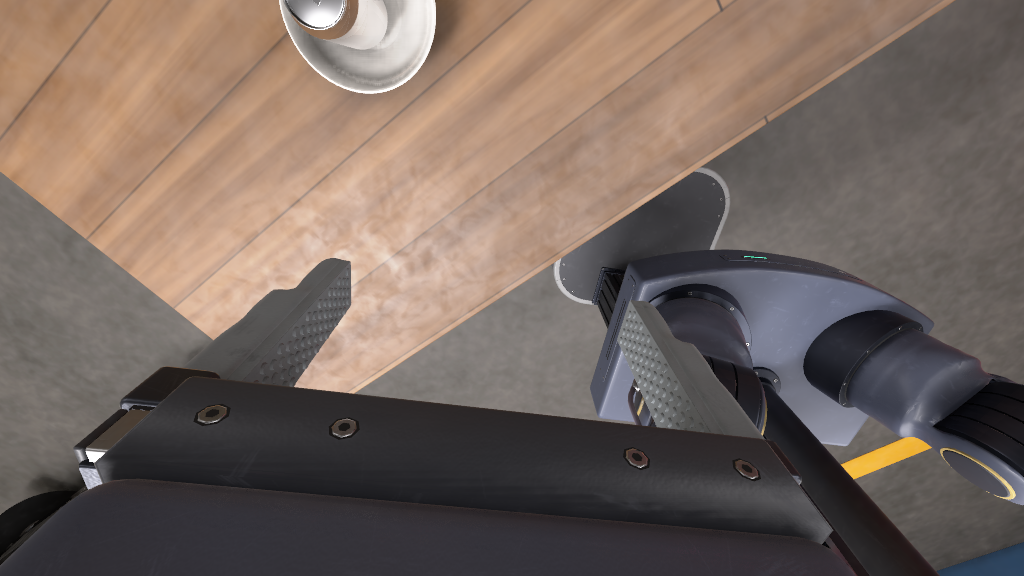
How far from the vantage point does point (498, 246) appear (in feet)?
1.809

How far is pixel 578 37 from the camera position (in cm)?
44.5

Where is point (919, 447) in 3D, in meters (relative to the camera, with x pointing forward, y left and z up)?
(1.962, -1.991, -0.779)

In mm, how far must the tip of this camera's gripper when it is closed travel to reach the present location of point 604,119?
399

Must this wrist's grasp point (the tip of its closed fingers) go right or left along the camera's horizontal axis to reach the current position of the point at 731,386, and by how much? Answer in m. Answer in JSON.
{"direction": "right", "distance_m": 0.229}

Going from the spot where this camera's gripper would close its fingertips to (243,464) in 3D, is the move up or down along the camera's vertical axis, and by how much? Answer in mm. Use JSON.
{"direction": "down", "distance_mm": 20}

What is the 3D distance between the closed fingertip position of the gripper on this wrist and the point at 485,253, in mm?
397

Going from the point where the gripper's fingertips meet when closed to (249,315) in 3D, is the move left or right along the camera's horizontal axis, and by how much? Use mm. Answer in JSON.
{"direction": "left", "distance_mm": 65}

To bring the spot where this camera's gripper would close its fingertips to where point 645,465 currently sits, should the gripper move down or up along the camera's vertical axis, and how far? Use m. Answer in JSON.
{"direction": "down", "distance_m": 0.025}

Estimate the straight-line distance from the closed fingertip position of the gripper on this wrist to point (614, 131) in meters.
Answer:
0.402

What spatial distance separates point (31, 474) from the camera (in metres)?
1.975

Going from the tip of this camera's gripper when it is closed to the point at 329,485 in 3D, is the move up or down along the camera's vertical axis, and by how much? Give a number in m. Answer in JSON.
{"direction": "down", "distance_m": 0.022}

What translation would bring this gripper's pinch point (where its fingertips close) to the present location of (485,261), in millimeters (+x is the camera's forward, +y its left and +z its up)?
(397, 29, 43)

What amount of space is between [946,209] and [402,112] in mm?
1950

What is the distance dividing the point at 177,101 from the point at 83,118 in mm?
118

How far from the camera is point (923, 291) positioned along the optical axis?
158.9 centimetres

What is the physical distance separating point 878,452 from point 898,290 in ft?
3.050

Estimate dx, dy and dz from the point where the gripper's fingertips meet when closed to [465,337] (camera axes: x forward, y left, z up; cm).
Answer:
(149.3, 18.3, -19.8)

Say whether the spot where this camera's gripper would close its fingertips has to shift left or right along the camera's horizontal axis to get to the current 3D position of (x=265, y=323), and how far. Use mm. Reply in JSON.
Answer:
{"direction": "left", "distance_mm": 58}

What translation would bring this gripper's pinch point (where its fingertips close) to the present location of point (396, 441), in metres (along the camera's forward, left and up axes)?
(-0.098, 0.011, -0.019)
